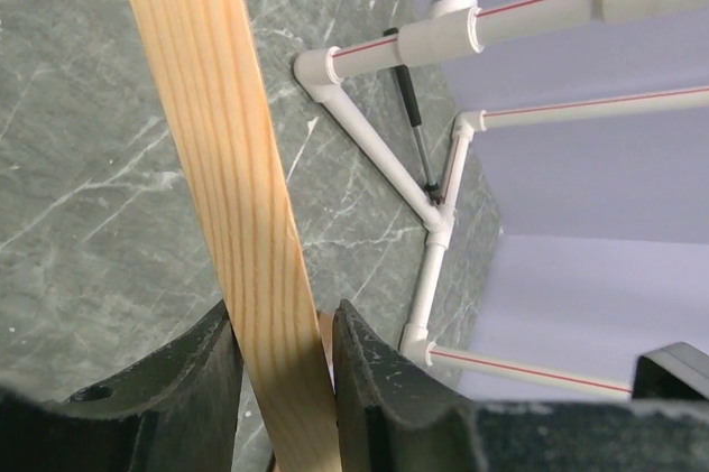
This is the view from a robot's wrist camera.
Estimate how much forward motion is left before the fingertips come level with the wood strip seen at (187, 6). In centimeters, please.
1.4
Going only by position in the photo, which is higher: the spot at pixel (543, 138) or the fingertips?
the spot at pixel (543, 138)
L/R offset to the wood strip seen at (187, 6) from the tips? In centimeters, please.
left by 1.8
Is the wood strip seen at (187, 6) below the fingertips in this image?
no
